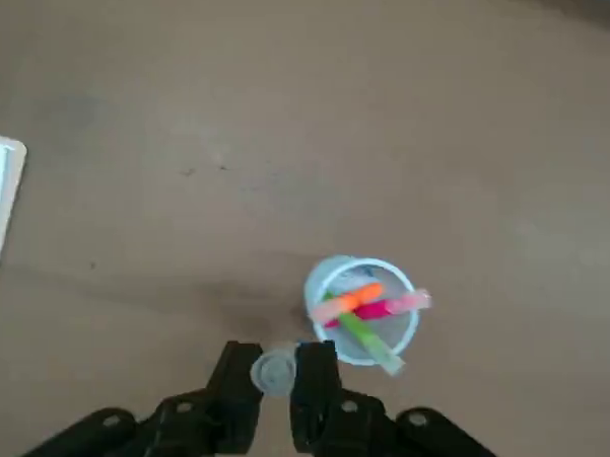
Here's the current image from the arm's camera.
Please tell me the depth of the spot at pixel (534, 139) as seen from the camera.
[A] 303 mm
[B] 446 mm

[B]

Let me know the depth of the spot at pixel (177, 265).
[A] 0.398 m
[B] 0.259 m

[A]

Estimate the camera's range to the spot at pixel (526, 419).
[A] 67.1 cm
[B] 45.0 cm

[B]

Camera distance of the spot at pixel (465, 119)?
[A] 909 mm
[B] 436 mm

[B]

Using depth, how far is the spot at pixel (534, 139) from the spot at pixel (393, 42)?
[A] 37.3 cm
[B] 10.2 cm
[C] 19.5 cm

[C]

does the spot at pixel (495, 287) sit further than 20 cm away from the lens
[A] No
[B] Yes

[B]

